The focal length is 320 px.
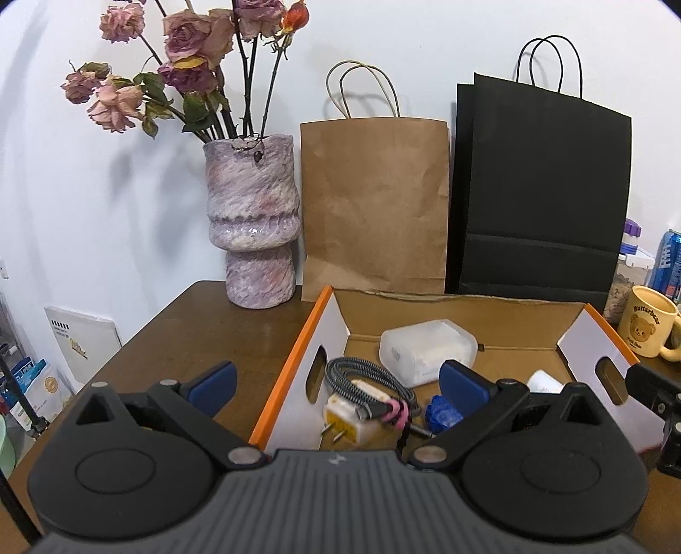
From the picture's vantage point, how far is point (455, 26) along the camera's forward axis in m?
0.341

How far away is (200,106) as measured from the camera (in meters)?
0.346

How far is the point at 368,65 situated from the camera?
395mm

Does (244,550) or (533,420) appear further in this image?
(533,420)

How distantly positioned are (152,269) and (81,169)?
32.6cm

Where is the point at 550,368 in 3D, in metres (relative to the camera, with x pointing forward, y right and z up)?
(0.315, 0.259, -0.103)

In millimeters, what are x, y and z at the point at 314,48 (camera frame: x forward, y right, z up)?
(393, -37, 365)

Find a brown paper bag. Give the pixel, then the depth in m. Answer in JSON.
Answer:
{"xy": [375, 204], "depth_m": 0.420}

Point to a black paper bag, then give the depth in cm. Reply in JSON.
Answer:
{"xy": [541, 191], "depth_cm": 33.0}

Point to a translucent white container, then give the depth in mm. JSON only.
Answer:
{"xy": [425, 349], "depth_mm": 300}

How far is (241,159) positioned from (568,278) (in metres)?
0.469

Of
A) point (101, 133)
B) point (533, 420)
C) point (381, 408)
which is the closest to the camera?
point (533, 420)

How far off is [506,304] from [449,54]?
0.372 m

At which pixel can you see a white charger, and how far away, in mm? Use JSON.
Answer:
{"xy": [349, 411], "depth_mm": 241}

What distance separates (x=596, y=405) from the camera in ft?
0.226

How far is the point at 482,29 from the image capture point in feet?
1.095

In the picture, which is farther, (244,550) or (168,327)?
(168,327)

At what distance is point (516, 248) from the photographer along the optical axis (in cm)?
36.5

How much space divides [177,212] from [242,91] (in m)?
0.259

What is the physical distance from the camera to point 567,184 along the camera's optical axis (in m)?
0.317

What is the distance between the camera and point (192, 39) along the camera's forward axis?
22.3 centimetres
